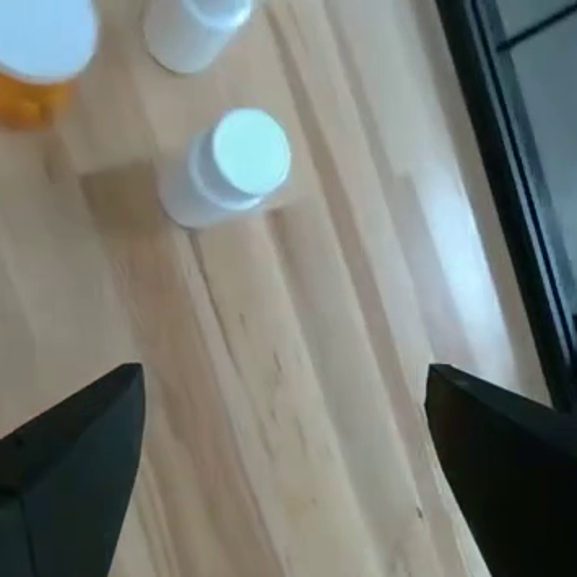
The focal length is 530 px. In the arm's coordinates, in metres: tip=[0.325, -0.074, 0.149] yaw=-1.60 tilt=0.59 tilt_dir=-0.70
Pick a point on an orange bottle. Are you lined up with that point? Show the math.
Orange bottle: pixel (31, 47)
Going straight down, the gripper lands at: (137, 360)
Error right in the image ≈ -0.054 m
Error up in the image ≈ 0.111 m
Image right, in the arm's axes = (cos(yaw), sin(yaw)) = (cos(-1.60), sin(-1.60)) = (-0.029, -1.000)
Image up, in the arm's axes = (-sin(yaw), cos(yaw)) = (1.000, -0.029)
Move = error right · image right + error up · image up = -0.054 · (-0.029, -1.000) + 0.111 · (1.000, -0.029) = (0.113, 0.051) m
Goal = tip + move = (0.325, -0.074) + (0.113, 0.051) = (0.438, -0.023) m
Length of the move = √(0.113² + 0.051²) = 0.124 m
Lined up (within 0.02 m)? 0.124 ≥ 0.02, so no
